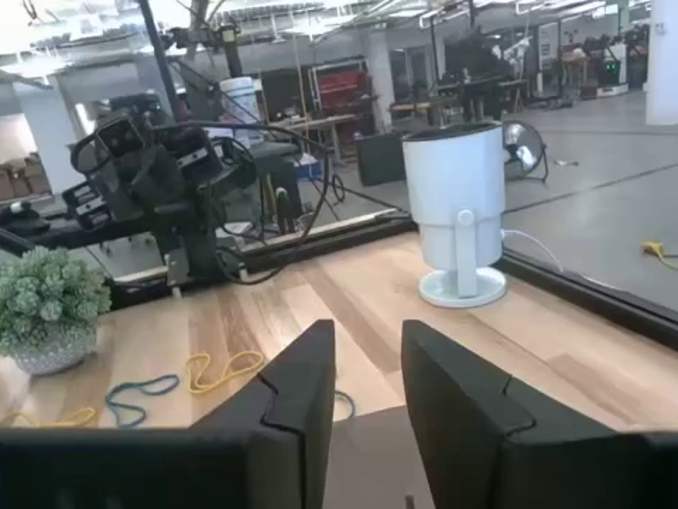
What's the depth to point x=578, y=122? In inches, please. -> around 169.0 in
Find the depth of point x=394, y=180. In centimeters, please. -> around 426.5 cm
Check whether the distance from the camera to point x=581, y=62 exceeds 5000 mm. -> no
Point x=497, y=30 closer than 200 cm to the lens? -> no
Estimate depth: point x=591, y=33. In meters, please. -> around 4.081 m
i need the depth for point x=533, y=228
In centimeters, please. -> around 321.1 cm
